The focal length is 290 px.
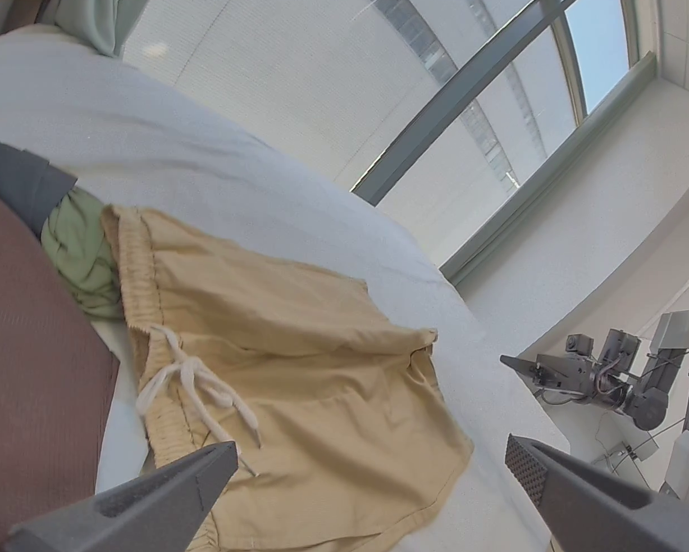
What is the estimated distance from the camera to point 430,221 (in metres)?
1.845

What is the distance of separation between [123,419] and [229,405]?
77 millimetres

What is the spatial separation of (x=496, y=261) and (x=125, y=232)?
224.3cm

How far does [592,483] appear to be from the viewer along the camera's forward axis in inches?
1.71

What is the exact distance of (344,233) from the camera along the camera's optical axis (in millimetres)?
808

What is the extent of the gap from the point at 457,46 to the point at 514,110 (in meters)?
0.572

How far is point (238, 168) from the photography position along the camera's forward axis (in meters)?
0.632

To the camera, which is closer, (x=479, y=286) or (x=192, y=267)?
(x=192, y=267)

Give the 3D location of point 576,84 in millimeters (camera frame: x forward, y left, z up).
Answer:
(1439, -1573, 1380)

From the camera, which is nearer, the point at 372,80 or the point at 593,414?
the point at 372,80

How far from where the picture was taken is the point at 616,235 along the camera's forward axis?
4.884ft

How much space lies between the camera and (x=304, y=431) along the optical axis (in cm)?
23.9

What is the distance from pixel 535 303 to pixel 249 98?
2.094m

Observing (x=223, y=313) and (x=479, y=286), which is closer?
(x=223, y=313)

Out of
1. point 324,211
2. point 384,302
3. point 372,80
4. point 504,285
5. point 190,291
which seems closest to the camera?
point 190,291

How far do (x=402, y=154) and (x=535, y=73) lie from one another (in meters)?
1.042

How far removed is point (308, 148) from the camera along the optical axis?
4.252 feet

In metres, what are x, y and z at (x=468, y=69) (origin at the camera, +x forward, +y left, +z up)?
(1.223, -0.605, 1.061)

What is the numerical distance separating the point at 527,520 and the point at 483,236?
191.8 centimetres

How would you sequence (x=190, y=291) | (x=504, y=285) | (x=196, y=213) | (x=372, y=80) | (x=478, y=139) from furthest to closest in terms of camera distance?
1. (x=504, y=285)
2. (x=478, y=139)
3. (x=372, y=80)
4. (x=196, y=213)
5. (x=190, y=291)

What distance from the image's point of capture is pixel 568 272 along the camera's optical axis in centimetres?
168.2

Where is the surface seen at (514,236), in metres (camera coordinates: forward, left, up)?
(1.960, -1.262, 0.315)

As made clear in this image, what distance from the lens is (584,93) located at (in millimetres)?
1503
